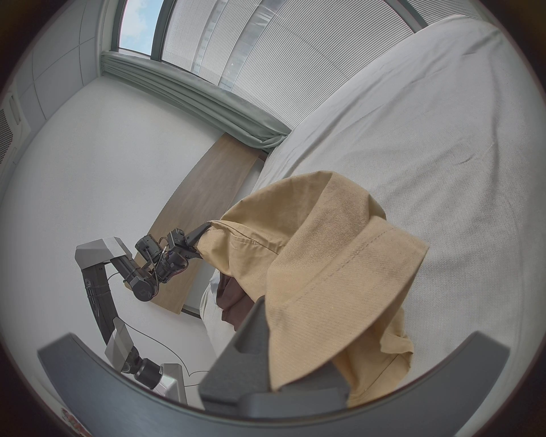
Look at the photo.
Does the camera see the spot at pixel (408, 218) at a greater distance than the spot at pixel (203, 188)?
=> No.
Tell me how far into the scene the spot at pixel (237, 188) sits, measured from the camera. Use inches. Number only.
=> 44.2
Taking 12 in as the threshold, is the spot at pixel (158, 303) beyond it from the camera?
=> Yes.
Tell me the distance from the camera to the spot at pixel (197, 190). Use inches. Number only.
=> 38.1
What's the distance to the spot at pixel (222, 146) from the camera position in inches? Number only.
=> 45.5
